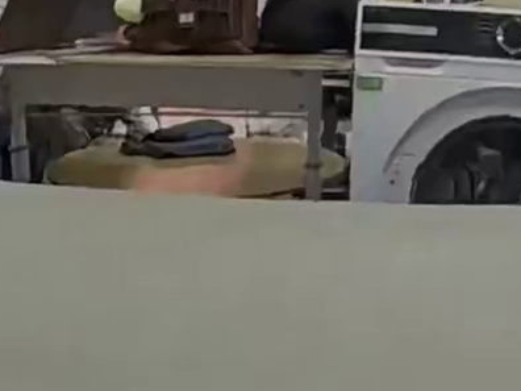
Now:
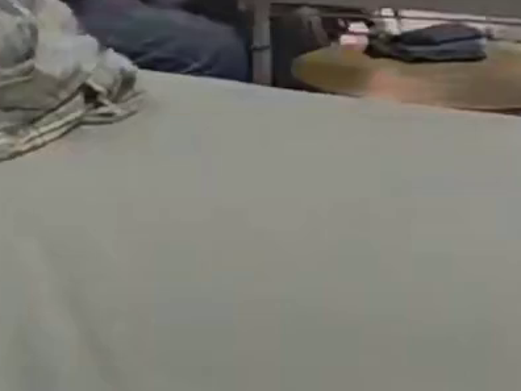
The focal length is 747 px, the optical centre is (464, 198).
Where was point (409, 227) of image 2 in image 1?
[60, 287]
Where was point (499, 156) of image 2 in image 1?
[171, 229]
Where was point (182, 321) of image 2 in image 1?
out of view
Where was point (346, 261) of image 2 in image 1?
out of view
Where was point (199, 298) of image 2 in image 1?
out of view
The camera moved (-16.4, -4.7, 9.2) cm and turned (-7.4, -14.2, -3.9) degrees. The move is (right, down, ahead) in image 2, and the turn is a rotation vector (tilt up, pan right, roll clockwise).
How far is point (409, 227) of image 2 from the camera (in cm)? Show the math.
Same point in image 1: (60, 287)
Lens distortion: too large to triangulate
Depth: about 60.2 cm
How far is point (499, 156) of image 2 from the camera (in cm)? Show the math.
Same point in image 1: (171, 229)
Lens distortion: too large to triangulate
Depth: about 80.1 cm
